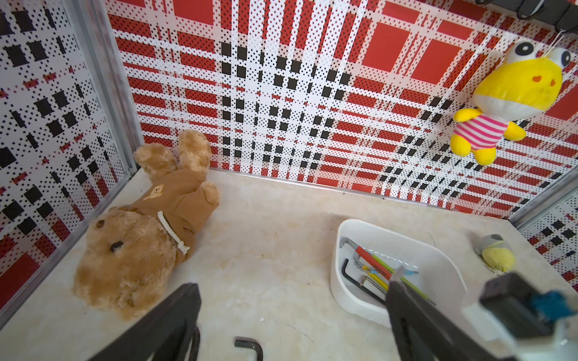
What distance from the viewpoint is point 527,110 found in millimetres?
365

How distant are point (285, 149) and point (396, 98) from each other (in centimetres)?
29.7

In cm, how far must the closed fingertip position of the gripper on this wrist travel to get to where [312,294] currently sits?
31.5

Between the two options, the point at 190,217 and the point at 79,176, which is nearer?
the point at 190,217

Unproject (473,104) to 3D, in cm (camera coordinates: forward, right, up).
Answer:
(48.0, 43.2, 16.3)

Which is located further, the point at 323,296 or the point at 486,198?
the point at 486,198

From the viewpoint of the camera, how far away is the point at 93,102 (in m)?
0.403

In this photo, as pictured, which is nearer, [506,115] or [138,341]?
[138,341]

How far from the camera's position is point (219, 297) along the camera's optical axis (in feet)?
1.092

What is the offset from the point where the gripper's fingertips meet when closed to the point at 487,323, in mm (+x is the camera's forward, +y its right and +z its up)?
(64, 154, -57)

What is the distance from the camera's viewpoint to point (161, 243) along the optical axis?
11.39 inches

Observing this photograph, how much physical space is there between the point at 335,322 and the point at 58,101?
0.578 meters

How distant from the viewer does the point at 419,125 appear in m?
0.522

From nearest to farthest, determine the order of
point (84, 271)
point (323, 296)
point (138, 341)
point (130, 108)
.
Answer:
1. point (138, 341)
2. point (84, 271)
3. point (323, 296)
4. point (130, 108)

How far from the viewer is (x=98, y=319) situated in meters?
0.281

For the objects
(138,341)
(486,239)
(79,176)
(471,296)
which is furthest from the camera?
(486,239)

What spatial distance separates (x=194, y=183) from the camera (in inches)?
14.17

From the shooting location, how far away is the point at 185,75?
43.3 cm

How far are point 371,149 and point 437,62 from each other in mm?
228

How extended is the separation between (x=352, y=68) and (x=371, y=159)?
256mm

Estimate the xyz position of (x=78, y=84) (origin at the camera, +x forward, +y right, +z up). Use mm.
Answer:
(367, -386, 159)

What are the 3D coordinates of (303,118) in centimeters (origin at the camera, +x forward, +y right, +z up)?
(50.8, 3.0, 14.0)

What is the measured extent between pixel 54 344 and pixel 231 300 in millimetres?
216

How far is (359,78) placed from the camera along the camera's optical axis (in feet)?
1.461

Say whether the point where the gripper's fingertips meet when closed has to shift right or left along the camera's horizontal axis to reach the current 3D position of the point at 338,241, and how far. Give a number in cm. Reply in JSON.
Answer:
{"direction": "right", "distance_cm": 9.2}

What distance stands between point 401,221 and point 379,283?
0.224m

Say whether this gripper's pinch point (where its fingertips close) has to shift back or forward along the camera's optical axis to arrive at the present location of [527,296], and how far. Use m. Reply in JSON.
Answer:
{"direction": "forward", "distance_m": 0.057}
